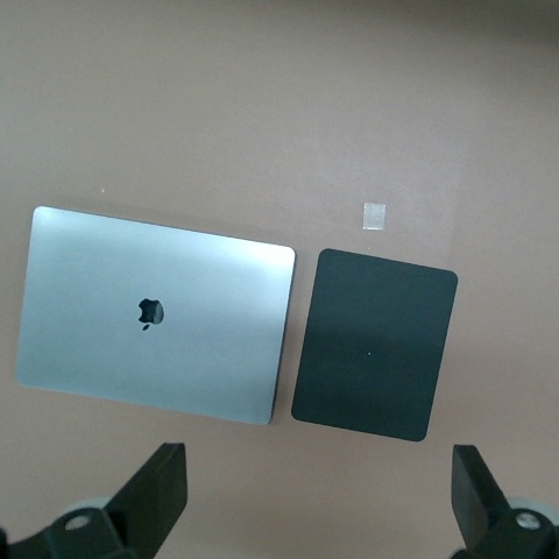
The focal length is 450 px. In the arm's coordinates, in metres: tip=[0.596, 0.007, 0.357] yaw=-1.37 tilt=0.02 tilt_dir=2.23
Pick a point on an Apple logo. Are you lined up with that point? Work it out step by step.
Apple logo: at (151, 309)
Where the gripper would land: (346, 307)
Gap right in the image: about -0.223 m
Gap up in the image: about 0.004 m
Image right, in the arm's axes = (cos(yaw), sin(yaw)) = (cos(-1.37), sin(-1.37)) = (0.199, -0.980)
Image up, in the arm's axes = (-sin(yaw), cos(yaw)) = (0.980, 0.199)
Move = gap right * image right + gap up * image up = -0.223 * (0.199, -0.980) + 0.004 * (0.980, 0.199) = (-0.040, 0.219) m
Target = tip + move = (0.596, 0.007) + (-0.040, 0.219) = (0.556, 0.226) m
Length of the move = sqrt((-0.040)^2 + 0.219^2) = 0.223 m
Lined up (within 0.02 m)? 0.223 >= 0.02, so no
